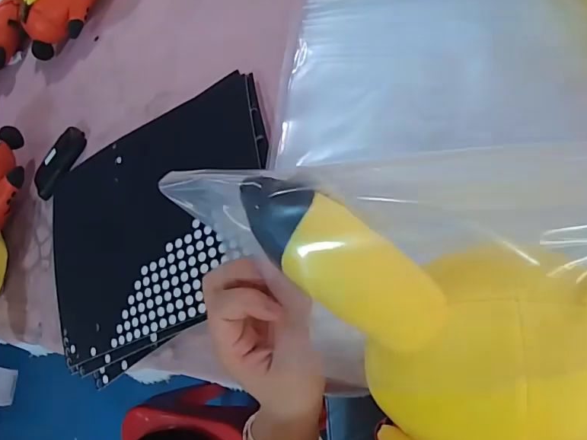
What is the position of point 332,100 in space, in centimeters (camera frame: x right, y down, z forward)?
(3.8, -13.0, 50.3)

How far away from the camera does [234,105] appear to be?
0.537 m

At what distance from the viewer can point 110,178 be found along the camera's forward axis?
57.7cm

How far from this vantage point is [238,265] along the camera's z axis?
284 millimetres

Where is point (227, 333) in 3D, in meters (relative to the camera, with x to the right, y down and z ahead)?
(-0.041, 0.064, 0.269)

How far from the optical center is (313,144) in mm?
486

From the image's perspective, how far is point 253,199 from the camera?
0.213 metres

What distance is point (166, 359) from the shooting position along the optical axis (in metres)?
0.499

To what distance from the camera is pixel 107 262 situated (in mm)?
540

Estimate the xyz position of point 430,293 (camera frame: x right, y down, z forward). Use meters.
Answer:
(0.065, 0.036, 0.217)

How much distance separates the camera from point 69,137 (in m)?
0.625

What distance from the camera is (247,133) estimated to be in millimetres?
513
